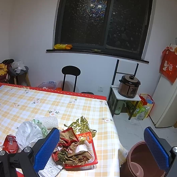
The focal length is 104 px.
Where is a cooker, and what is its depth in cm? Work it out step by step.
Location: (129, 86)
Edges: (123, 96), (132, 74)
Size in the image = sqrt((132 - 123)**2 + (96 - 74)**2) = 24 px
True size ~ 33.0 cm
Depth = focal length * true size / size in the image = 104 * 33.0 / 24 = 143.0 cm
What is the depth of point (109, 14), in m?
1.152
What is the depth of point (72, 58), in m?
1.369
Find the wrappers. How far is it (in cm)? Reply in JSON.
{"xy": [74, 148], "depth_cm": 33.2}
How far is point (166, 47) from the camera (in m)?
1.361
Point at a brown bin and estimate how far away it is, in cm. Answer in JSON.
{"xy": [141, 168], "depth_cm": 59.3}
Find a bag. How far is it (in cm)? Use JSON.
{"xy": [28, 135], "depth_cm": 28.1}
